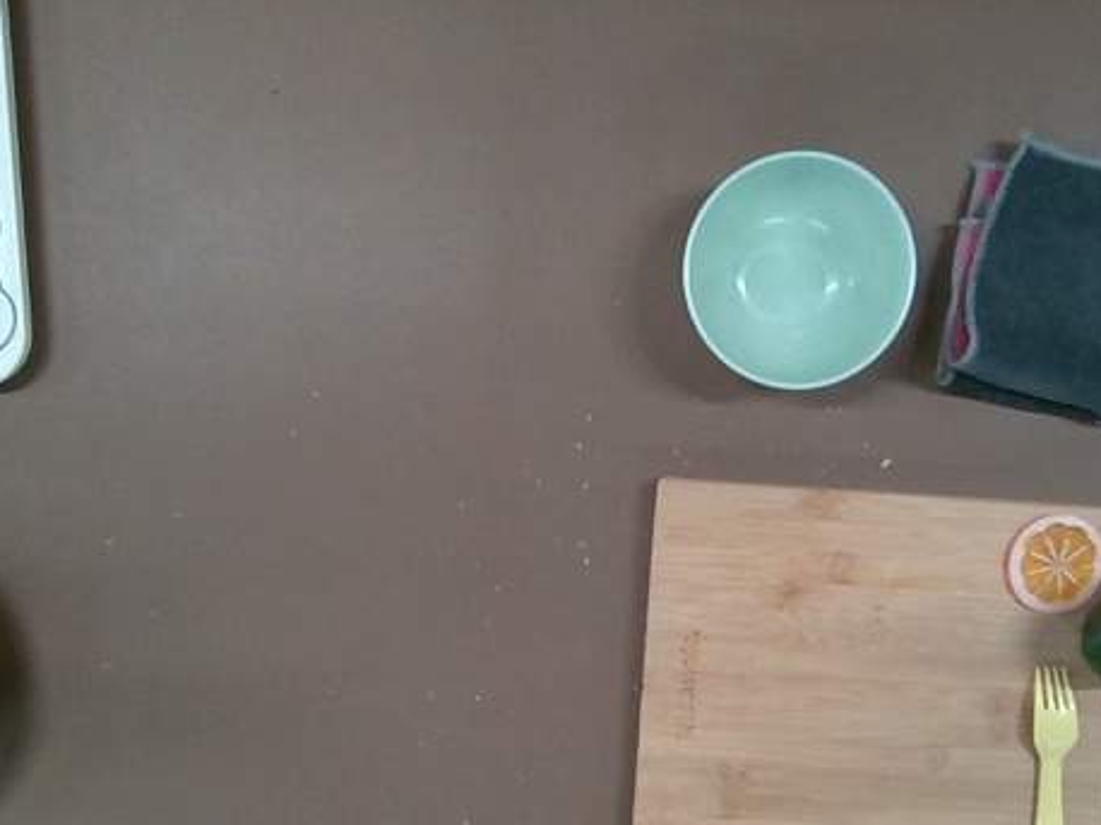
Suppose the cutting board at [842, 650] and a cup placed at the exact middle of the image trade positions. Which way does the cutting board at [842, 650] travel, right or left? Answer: Left.
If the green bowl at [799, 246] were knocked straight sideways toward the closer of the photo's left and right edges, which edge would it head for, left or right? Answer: Right.
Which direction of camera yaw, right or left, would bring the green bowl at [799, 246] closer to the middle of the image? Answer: Right.
